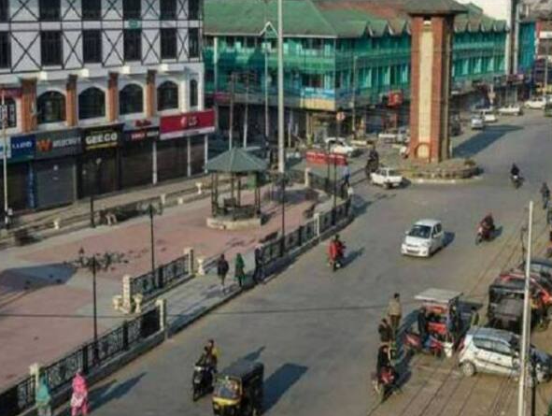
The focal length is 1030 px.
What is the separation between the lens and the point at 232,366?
24.8 meters

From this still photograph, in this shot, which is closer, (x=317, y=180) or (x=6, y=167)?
(x=6, y=167)

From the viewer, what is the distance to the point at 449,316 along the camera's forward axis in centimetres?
3038

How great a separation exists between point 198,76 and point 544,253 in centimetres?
2584

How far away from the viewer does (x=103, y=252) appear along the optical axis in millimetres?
42040

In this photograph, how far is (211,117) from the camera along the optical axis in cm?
6253

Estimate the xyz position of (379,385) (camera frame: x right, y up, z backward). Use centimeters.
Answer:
(264, -452, -2631)

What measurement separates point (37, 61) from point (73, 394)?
94.3 feet

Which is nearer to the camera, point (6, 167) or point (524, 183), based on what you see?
point (6, 167)

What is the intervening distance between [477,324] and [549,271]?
16.5 feet

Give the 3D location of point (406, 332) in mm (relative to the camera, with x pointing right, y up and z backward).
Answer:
(3953, -3756, -31226)

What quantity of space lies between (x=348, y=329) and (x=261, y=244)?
424 inches

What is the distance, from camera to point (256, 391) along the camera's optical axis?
81.5ft

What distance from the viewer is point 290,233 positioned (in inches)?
1741

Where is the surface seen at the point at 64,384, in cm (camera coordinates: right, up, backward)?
(-537, -449, -2620)

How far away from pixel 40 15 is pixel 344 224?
704 inches

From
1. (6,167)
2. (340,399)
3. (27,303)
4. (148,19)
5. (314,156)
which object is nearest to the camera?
(340,399)

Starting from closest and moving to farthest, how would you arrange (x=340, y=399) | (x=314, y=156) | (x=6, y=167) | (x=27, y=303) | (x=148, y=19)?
(x=340, y=399) → (x=27, y=303) → (x=6, y=167) → (x=148, y=19) → (x=314, y=156)

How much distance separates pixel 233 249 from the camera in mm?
43583

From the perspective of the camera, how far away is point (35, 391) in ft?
80.1

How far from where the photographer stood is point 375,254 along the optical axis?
1702 inches

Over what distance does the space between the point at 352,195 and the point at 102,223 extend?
14.8 metres

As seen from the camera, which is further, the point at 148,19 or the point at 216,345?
the point at 148,19
